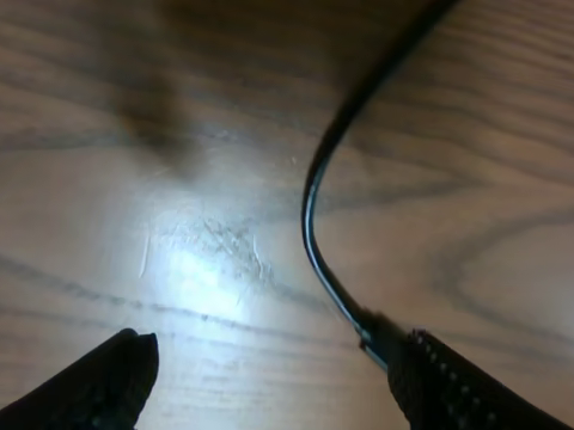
range to point (47, 367) (centimetres) = 15.6
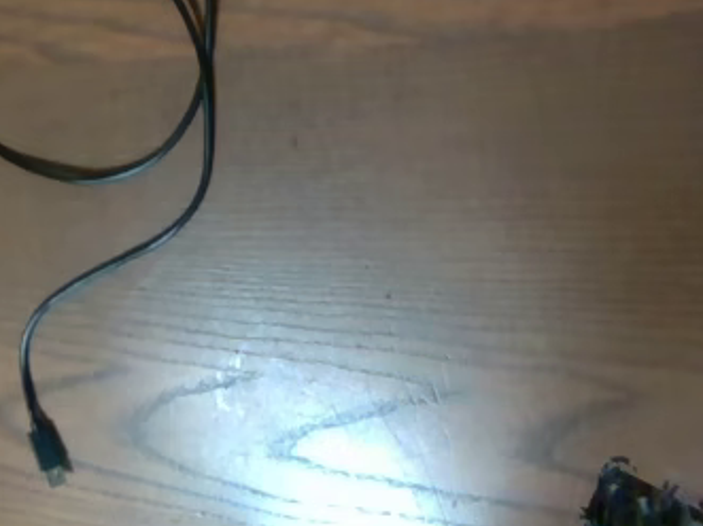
range to point (672, 166) (centimetres) = 35.8
